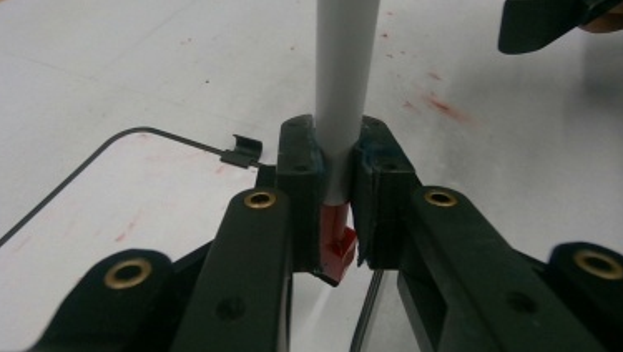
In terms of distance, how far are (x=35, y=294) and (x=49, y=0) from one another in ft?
0.947

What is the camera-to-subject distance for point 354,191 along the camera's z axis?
9.7 centimetres

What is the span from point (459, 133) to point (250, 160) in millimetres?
122

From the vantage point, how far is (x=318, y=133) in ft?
0.308

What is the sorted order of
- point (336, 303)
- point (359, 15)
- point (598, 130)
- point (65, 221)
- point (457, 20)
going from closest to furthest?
point (359, 15) < point (336, 303) < point (65, 221) < point (598, 130) < point (457, 20)

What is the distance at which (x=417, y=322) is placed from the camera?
0.248 feet

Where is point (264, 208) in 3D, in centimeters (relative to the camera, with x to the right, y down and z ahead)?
(-0.9, 0.6, 7.2)

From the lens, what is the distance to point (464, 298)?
53 millimetres

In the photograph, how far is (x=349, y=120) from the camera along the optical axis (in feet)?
0.294

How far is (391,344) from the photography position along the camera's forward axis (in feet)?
0.453

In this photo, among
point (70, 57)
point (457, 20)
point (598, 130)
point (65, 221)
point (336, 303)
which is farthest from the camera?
point (457, 20)

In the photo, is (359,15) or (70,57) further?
(70,57)

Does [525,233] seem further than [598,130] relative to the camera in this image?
No

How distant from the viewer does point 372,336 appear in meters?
0.140

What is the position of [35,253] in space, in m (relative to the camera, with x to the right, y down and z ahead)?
(-0.121, 0.034, 0.158)

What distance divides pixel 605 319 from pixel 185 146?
189 mm

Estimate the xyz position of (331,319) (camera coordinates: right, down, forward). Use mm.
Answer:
(8, 56, 141)

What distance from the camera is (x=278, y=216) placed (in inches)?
2.74

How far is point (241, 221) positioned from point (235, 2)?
299mm

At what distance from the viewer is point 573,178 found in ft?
0.628

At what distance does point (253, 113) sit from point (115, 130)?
81mm

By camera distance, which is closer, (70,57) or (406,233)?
(406,233)

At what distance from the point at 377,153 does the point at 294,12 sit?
0.254 metres
